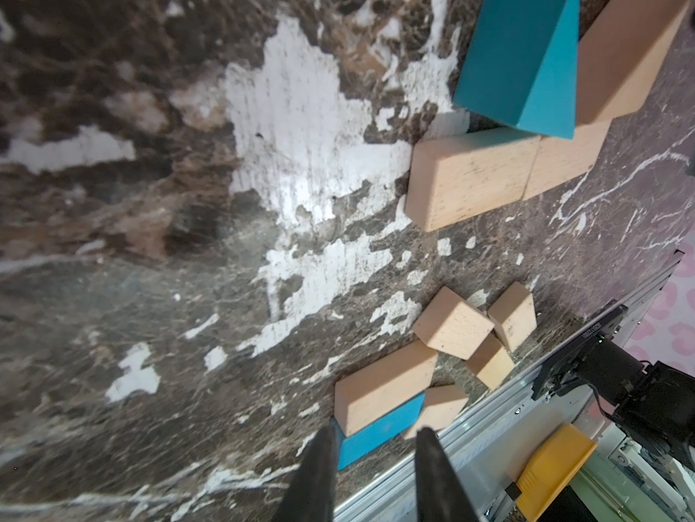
To center the teal block near [517, 82] on the tool axis, the gripper moves 4.4 cm to the right and 8.3 cm up.
Measured left/right from the fingertips, the tan triangle near [624, 43] sits 10.2 cm to the right.
The gap between the jaw tips and the tan rectangle near [375, 389] is about 8.3 cm.
